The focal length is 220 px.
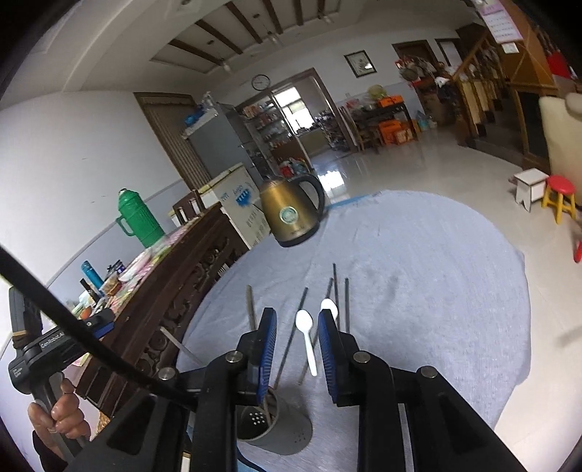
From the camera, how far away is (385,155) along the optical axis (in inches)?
120.72

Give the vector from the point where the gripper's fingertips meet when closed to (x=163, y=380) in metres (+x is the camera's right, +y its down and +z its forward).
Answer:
(-0.048, 0.009, -0.068)

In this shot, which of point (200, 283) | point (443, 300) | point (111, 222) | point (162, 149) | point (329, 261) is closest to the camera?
point (443, 300)

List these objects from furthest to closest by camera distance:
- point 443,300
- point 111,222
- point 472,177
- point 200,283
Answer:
point 472,177, point 111,222, point 200,283, point 443,300

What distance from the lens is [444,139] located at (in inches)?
102.64

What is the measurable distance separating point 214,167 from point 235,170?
77.0 cm

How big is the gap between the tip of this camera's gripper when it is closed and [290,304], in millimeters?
372

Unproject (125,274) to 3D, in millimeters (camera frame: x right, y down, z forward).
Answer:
(-641, 69, 669)

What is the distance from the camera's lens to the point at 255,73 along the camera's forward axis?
3.310 metres

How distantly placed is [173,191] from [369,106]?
340.2 centimetres

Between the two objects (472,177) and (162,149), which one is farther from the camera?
(162,149)

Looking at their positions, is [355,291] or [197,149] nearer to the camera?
[355,291]

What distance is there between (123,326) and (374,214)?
0.769m

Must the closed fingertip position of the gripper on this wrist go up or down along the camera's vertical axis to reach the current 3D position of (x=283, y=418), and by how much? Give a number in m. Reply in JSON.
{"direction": "down", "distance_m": 0.143}

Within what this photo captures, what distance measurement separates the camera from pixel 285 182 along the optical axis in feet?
2.170

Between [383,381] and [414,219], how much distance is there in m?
0.545

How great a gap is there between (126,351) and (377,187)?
2.463 m

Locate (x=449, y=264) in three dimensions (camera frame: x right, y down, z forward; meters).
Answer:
(0.292, 0.017, 0.349)

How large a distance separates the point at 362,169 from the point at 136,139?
2976mm

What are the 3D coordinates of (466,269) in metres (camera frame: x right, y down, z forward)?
(0.310, 0.025, 0.318)

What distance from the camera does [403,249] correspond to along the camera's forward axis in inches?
17.71

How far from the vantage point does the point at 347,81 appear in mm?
3305

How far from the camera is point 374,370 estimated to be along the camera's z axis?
0.228 ft

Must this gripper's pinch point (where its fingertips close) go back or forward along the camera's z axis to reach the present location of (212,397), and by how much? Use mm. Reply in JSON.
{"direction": "back", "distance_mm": 72}

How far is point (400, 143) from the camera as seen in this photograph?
10.756ft

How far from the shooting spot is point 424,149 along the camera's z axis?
2591 mm

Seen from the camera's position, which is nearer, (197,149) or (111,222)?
(111,222)
